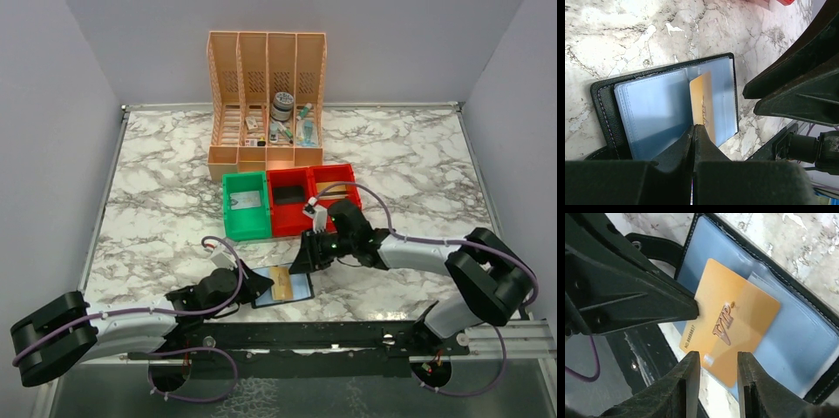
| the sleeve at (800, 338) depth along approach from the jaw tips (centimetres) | 1.3 |
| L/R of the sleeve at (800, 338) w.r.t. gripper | right |
